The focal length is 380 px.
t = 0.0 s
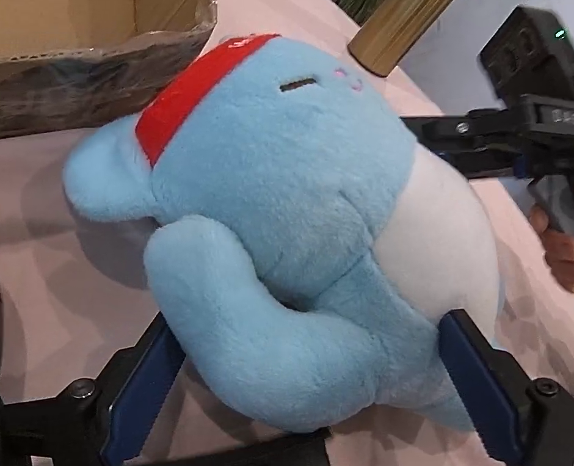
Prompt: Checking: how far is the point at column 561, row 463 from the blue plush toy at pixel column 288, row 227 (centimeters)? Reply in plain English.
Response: The estimated distance from the blue plush toy at pixel column 288, row 227 to the point at column 561, row 463 is 9.3 centimeters.

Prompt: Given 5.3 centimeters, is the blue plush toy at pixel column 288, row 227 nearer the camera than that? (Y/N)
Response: N

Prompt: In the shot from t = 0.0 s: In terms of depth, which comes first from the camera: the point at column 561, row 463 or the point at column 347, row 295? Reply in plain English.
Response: Between the point at column 561, row 463 and the point at column 347, row 295, the one that comes first in depth is the point at column 561, row 463.

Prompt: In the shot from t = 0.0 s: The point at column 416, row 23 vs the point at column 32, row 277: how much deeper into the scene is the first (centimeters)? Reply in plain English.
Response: The extra depth of the point at column 416, row 23 over the point at column 32, row 277 is 22.8 centimeters.

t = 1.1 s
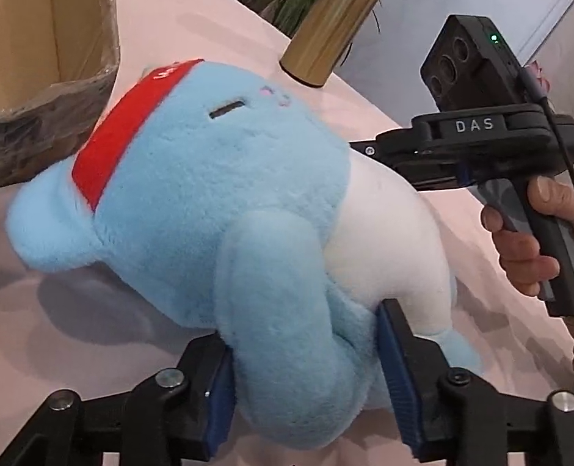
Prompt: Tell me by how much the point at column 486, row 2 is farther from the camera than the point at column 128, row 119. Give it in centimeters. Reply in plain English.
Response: How much farther the point at column 486, row 2 is than the point at column 128, row 119 from the camera: 105.0 centimeters.

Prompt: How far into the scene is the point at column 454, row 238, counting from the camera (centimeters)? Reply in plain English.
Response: From the viewpoint of this photo, the point at column 454, row 238 is 34.4 centimeters away.

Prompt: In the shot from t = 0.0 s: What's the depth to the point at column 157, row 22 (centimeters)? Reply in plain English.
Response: The point at column 157, row 22 appears at a camera distance of 17.9 centimeters.

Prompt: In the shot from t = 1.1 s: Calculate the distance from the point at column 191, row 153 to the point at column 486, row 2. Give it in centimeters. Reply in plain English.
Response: The vector from the point at column 191, row 153 to the point at column 486, row 2 has a length of 163.4 centimeters.

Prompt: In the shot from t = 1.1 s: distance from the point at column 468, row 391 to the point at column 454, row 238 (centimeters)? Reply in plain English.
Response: In the real scene, the point at column 468, row 391 and the point at column 454, row 238 are separated by 30.3 centimeters, point to point.

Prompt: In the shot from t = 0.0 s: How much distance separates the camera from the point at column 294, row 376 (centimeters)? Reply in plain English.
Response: From where the picture was taken, the point at column 294, row 376 is about 10.3 centimeters away.

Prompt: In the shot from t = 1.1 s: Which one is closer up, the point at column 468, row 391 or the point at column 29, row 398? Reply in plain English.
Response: When the point at column 468, row 391 and the point at column 29, row 398 are compared by distance to the camera, the closer is the point at column 468, row 391.

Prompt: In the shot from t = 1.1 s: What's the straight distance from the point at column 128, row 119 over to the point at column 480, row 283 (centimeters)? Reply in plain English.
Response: The point at column 128, row 119 and the point at column 480, row 283 are 32.7 centimeters apart.

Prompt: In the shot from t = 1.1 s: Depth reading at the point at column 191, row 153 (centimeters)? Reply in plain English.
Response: The point at column 191, row 153 sits 10.1 centimeters from the camera.

